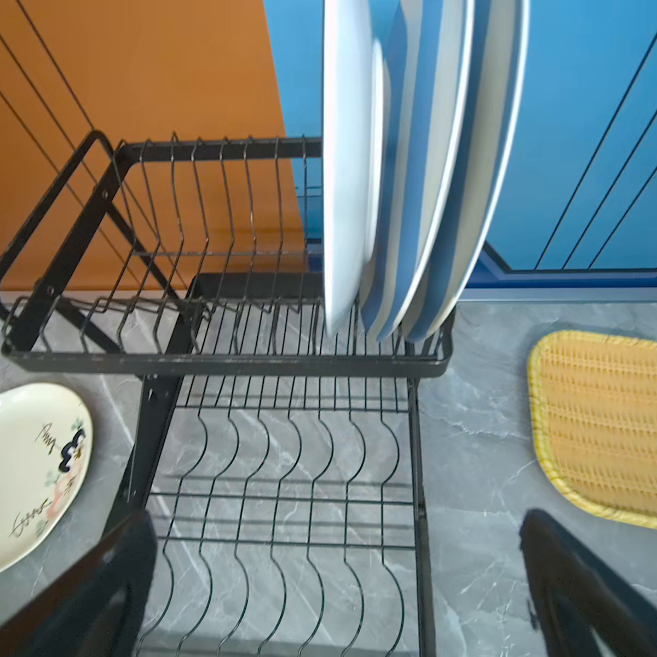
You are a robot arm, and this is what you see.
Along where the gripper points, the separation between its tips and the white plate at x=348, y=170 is 3.6 in.
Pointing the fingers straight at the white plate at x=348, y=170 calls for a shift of 0.1 in to the right and 2.9 in up.
